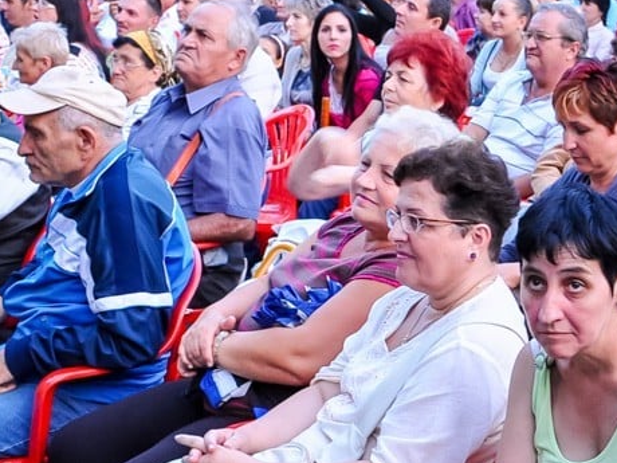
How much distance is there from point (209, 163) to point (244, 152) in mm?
146

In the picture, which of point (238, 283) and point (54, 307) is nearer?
point (54, 307)

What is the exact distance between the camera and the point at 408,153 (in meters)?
3.18

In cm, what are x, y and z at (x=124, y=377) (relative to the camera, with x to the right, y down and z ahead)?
(-51, 41, 379)

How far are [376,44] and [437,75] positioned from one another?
13.0 ft

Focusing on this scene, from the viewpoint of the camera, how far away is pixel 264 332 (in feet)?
11.1

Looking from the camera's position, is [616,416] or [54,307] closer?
[616,416]

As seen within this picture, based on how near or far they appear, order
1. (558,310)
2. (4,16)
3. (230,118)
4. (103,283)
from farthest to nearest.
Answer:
(4,16)
(230,118)
(103,283)
(558,310)

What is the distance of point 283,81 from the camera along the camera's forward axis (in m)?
8.01

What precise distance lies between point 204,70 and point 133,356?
1594mm

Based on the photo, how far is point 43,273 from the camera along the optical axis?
3.84 metres

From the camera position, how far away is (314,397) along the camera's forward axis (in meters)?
3.17

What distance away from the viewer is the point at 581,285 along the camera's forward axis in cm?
247

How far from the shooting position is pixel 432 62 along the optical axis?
4.77 m

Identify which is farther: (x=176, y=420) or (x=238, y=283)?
(x=238, y=283)

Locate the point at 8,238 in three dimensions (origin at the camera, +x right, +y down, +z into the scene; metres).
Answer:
(-0.98, 0.02, 4.40)

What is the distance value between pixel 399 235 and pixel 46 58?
3.33m

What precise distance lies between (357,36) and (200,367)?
3448 mm

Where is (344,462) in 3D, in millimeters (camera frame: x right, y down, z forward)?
(75, 486, 2875)

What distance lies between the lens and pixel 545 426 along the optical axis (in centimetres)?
259

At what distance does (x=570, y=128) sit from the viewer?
385 cm

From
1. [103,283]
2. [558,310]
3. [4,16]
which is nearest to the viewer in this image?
[558,310]

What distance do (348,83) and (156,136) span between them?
6.46ft
